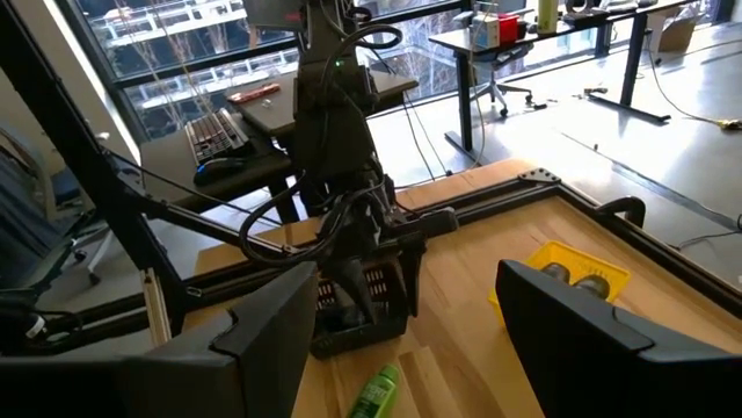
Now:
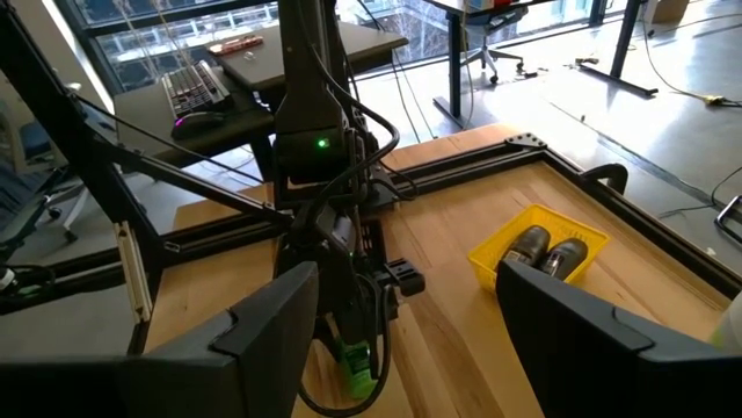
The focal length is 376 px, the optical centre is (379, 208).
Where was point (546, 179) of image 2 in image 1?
[562, 214]
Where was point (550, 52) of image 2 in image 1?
[558, 84]
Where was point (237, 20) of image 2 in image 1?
[253, 65]
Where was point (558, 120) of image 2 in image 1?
[571, 149]
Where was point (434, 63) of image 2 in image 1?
[443, 98]
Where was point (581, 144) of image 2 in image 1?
[596, 173]
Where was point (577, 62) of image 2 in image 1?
[586, 92]
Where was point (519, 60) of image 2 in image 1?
[528, 93]
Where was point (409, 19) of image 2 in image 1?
[418, 57]
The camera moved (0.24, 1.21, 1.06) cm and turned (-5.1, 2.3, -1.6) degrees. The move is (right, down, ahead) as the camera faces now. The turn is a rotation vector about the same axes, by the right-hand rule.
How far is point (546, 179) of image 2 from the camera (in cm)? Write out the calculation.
In image 1: (562, 214)
Lens distortion: small
Without the rotation = (562, 214) rotated by (5.1, -2.3, 1.6) degrees = (544, 186)
Parallax in y = 186 − 179 = 7 px, too small to triangulate
Depth ≈ 68.3 cm
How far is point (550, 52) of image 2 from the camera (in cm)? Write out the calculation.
In image 1: (558, 84)
Lens distortion: small
Without the rotation = (558, 84) rotated by (5.1, -2.3, 1.6) degrees = (549, 53)
Parallax in x = 549 − 550 = -1 px, too small to triangulate
Depth ≈ 357.3 cm
